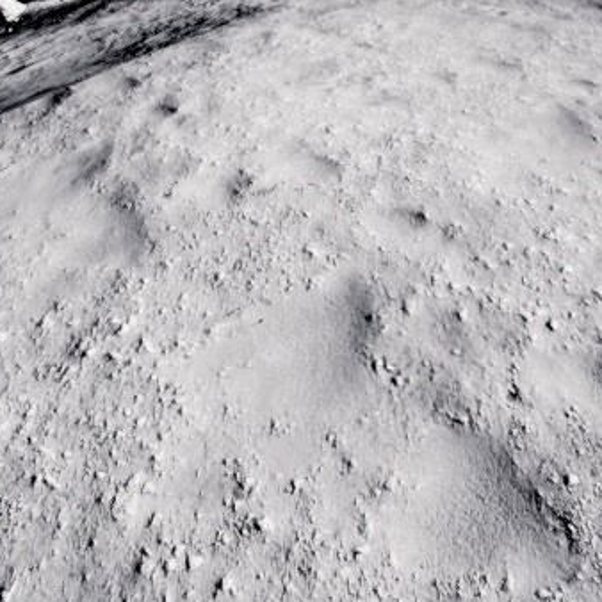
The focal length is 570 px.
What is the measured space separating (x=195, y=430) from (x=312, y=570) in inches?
50.2

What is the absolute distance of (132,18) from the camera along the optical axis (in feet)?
85.7

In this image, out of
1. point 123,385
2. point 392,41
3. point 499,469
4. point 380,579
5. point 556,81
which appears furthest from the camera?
point 392,41

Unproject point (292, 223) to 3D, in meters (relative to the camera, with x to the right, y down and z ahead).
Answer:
(-0.06, -0.80, 5.74)

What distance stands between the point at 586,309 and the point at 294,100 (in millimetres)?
5194

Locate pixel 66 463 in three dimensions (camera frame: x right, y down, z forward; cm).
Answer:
(-152, 103, 433)

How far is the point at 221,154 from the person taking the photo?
22.7 feet

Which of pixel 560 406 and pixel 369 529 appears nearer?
pixel 369 529

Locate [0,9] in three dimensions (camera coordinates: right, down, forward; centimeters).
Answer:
(-2789, -2744, 5350)

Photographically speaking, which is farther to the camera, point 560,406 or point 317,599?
point 560,406

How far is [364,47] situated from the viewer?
32.3 feet

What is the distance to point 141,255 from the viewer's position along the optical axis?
5.77 m

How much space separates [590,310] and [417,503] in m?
2.03

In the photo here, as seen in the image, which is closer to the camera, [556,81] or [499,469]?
[499,469]

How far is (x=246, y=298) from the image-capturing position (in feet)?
16.8

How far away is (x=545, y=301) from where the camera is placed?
446 cm

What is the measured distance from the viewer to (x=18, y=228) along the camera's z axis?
6.45 metres

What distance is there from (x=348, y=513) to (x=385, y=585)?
0.44m

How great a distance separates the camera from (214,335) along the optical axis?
488 cm

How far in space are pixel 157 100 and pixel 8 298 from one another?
3895mm

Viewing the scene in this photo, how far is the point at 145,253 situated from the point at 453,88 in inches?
197

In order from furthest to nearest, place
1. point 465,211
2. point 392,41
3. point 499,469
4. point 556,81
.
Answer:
point 392,41 → point 556,81 → point 465,211 → point 499,469

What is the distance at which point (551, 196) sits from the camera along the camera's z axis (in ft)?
17.7
